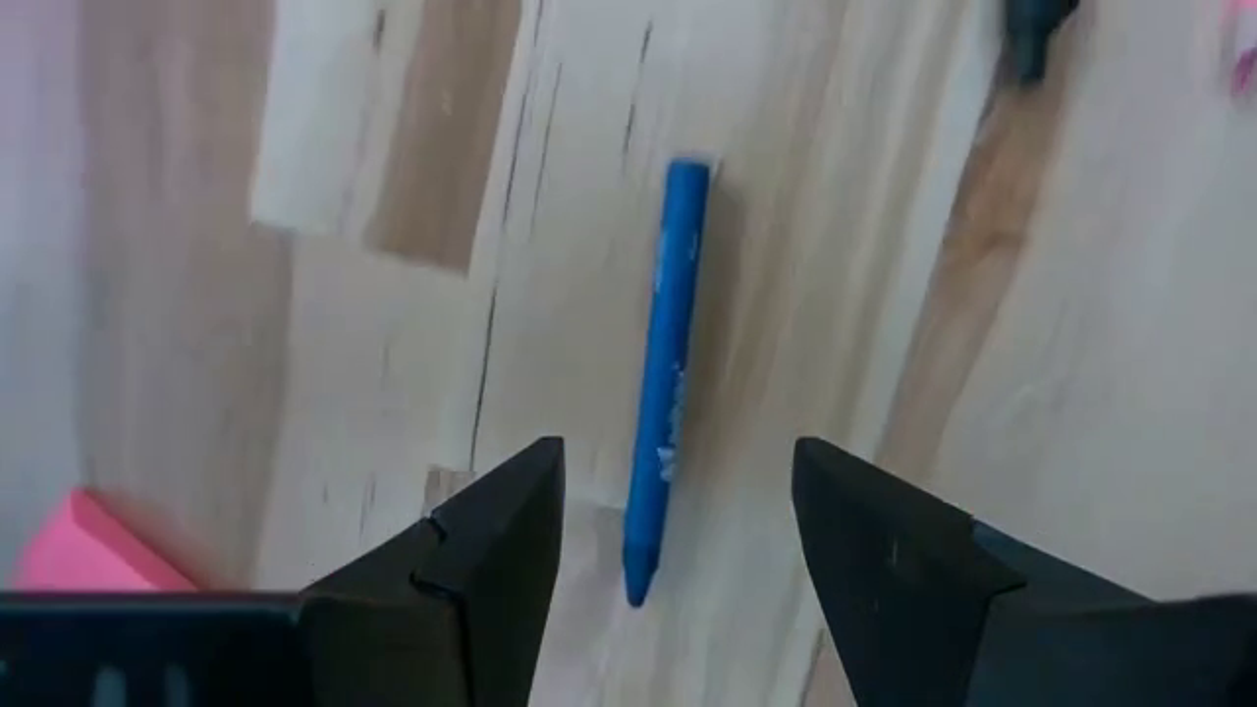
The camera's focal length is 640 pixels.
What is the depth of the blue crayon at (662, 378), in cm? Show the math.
Physical span ≈ 8.9 cm
Endpoints: (634, 606), (689, 159)
Span in the image = √((689 - 634)² + (606 - 159)²) = 450 px
Distance = focal length · physical span / span in the image = 640 · 8.9 / 450 = 12.7 cm
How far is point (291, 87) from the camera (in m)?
0.12
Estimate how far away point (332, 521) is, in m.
0.13
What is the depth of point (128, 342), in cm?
12.8
